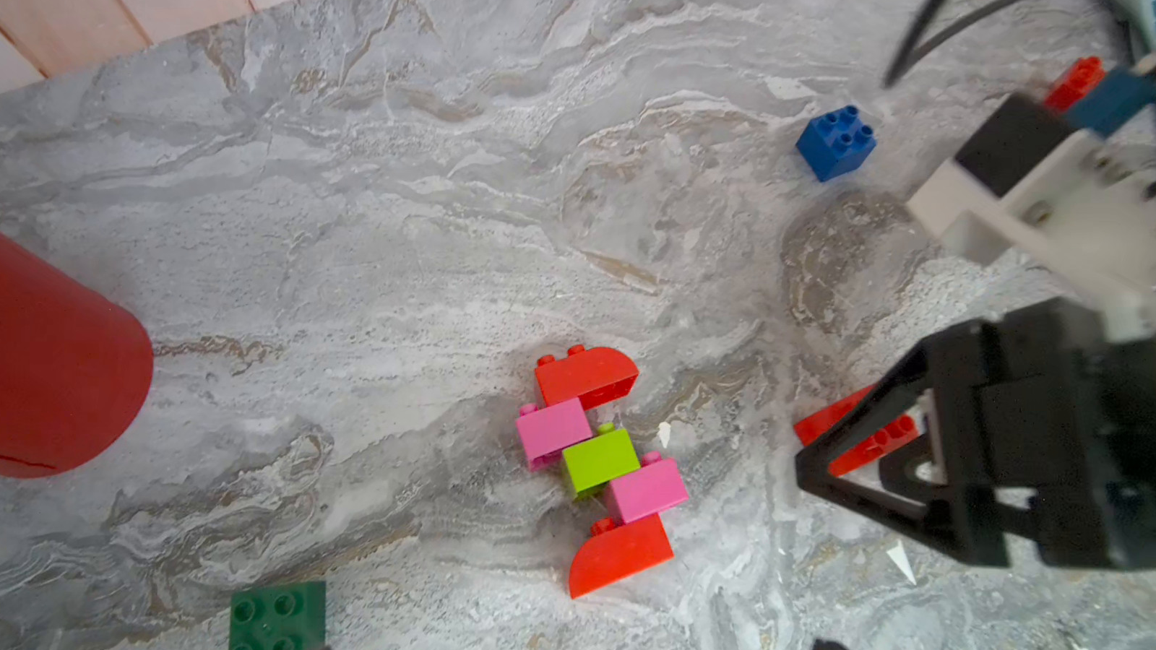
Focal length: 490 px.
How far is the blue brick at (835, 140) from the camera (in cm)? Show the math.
Real size ~ 3.9 cm
Endpoints: (818, 116), (855, 169)
Size in pixels = sqrt((855 - 818)**2 + (169 - 116)**2) = 65 px
Depth = focal length * real size / size in pixels = 490 * 3.9 / 65 = 29.4 cm
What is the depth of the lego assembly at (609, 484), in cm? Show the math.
Real size ~ 9.8 cm
Endpoints: (567, 353), (637, 572)
Size in pixels = sqrt((637 - 567)**2 + (572 - 353)**2) = 230 px
Depth = focal length * real size / size in pixels = 490 * 9.8 / 230 = 20.9 cm
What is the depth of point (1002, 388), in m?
0.130
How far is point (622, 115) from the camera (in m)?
0.323
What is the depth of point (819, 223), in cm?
30.5
